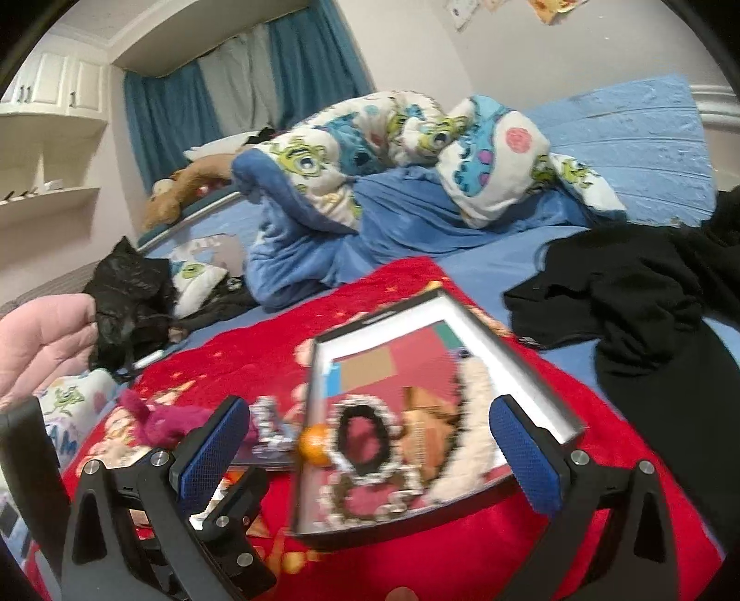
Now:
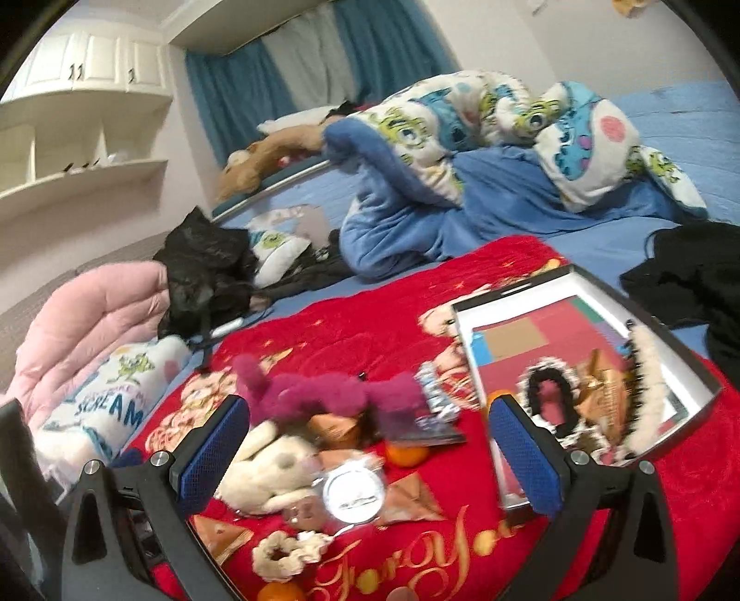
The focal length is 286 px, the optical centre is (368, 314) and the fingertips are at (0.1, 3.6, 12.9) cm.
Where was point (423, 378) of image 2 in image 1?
[253, 411]
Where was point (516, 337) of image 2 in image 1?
[369, 368]
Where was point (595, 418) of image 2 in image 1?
[411, 456]
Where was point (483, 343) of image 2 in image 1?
[337, 374]
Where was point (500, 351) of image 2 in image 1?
[349, 382]
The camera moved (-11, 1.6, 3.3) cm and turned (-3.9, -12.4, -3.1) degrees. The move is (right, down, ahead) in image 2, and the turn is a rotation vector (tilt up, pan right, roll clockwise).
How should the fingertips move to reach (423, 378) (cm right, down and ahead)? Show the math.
In image 1: (253, 411)
Lens distortion: too large to triangulate
Estimated depth ≈ 25.5 cm
Right of the camera ≈ 5.1 cm
Down from the camera ≈ 6.0 cm
From the fingertips = (right, down, depth) - fingertips = (5.1, 6.0, 25.5) - (0.1, 3.6, 12.9) = (5.0, 2.4, 12.6) cm
Would the fingertips close on that exact spot? no
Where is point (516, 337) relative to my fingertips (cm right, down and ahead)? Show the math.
In image 1: (369, 368)
Lens distortion: too large to triangulate
Estimated depth ≈ 32.3 cm
Right of the camera ≈ 18.6 cm
Down from the camera ≈ 3.0 cm
From the fingertips = (right, down, depth) - fingertips = (18.6, 3.0, 32.3) - (0.1, 3.6, 12.9) = (18.5, -0.6, 19.4) cm
Would the fingertips close on that exact spot? no
